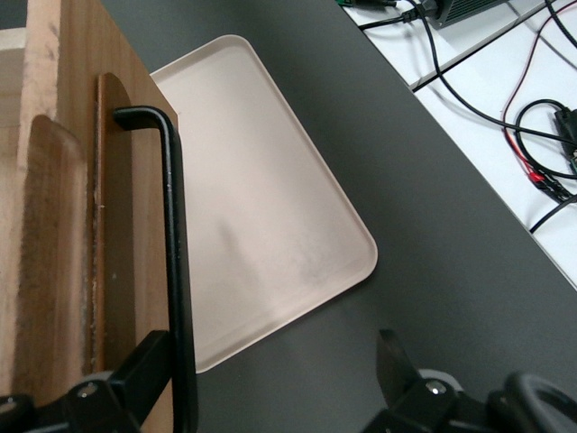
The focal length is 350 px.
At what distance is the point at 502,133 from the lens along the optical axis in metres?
0.453

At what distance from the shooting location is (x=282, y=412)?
38.4cm

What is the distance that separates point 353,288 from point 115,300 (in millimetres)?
304

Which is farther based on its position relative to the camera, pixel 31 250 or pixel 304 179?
pixel 304 179

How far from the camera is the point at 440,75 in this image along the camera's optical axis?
47.6 cm

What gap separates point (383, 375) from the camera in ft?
0.413

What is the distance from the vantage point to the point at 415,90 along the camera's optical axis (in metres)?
0.477

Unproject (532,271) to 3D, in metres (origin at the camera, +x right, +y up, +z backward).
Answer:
(0.278, -0.064, -0.400)

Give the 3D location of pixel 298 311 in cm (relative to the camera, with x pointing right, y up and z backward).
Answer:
(0.7, -11.1, -40.7)

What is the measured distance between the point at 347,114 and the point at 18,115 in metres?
0.350

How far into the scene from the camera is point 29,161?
0.121m

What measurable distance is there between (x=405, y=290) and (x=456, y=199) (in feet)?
0.423

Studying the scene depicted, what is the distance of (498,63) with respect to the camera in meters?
0.477

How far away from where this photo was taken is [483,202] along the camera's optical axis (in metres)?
0.422

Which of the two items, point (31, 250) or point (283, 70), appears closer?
point (31, 250)

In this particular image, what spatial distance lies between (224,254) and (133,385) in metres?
0.323

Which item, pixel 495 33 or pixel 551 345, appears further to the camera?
pixel 495 33

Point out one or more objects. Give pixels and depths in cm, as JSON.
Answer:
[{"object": "handle", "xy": [176, 271], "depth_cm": 14.3}]
